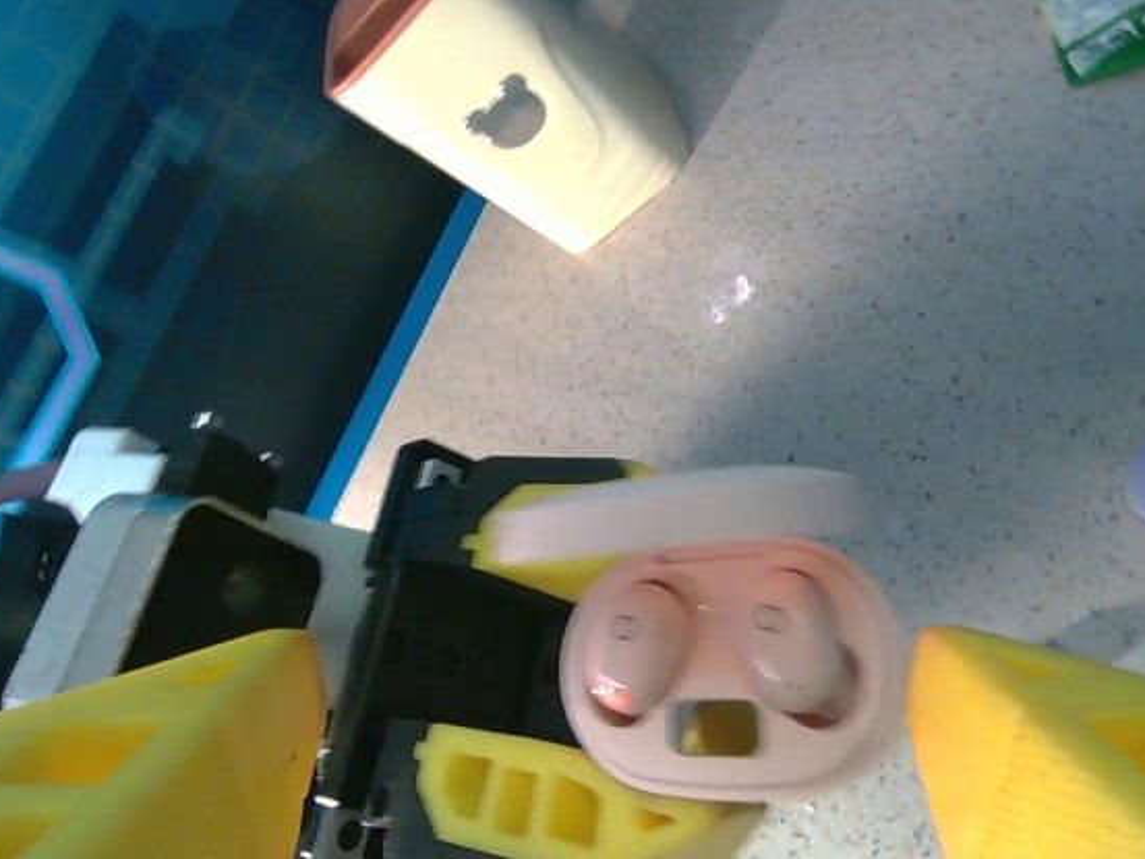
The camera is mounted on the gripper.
What would the pale pink earbud @ [632, 657] measure tip to tip (inches)? Just the number. 0.9
Find the true width of the pale pink earbud @ [632, 657]. Use inches. Just the number. 0.6
